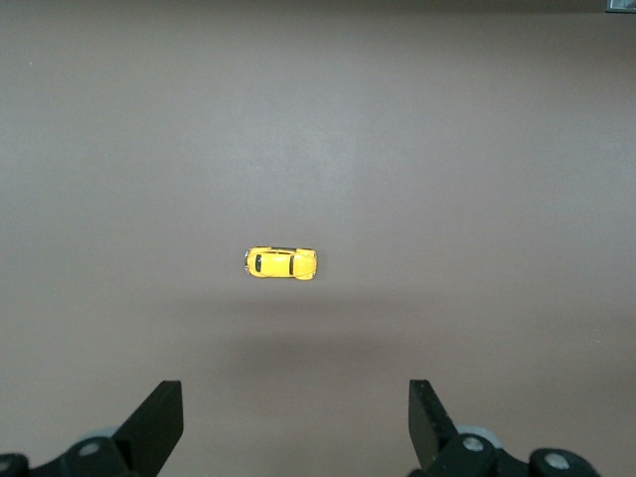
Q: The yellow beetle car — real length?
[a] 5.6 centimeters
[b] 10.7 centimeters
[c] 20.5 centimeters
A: [b]
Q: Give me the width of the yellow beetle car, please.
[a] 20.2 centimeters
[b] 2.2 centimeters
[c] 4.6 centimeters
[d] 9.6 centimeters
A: [c]
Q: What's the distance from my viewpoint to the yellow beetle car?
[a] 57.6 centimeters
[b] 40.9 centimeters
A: [a]
